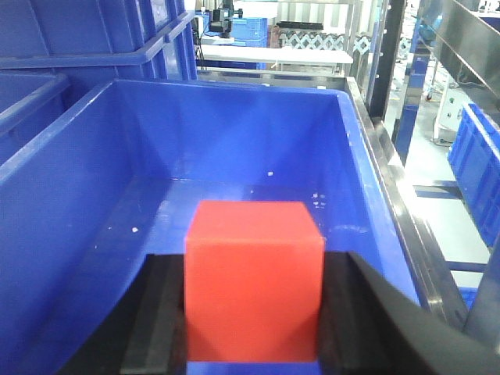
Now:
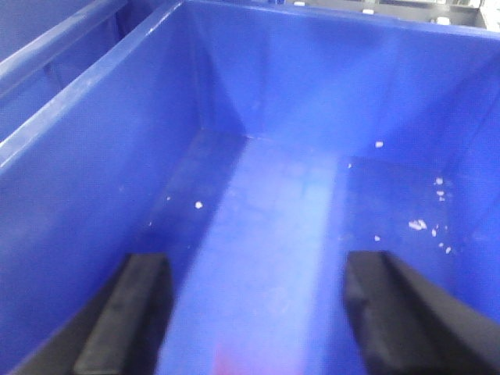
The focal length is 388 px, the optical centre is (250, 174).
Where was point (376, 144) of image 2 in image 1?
[268, 174]
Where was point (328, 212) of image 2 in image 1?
hidden
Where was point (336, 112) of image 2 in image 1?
[235, 152]
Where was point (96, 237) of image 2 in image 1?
[54, 251]
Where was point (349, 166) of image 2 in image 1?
[251, 191]
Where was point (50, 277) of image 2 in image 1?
[23, 274]
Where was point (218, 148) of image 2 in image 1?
[149, 189]
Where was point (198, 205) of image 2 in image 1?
[134, 230]
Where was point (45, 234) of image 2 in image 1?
[20, 240]
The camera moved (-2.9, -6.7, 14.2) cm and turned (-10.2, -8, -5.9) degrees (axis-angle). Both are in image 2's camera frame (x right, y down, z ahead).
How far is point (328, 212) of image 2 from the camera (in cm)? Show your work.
In image 1: hidden, so can't triangulate
Estimated depth ≈ 42.0 cm
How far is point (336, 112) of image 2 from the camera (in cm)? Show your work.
In image 1: (235, 152)
Lens distortion: small
With the camera's turn undone = (235, 152) rotated by (10.2, 8, 5.9) degrees = (296, 82)
Shift in x = 296 − 336 = -40 px
Pixels from centre = 296 − 250 = 46 px
Depth = (focal length × move right − pixels from centre × move ahead) ÷ shift = (388 × (-2.9) − 46 × 14.2) ÷ (-40) = (-1125.2 − 653.2) ÷ (-40) = -1778.4 ÷ (-40) = 44.5 cm
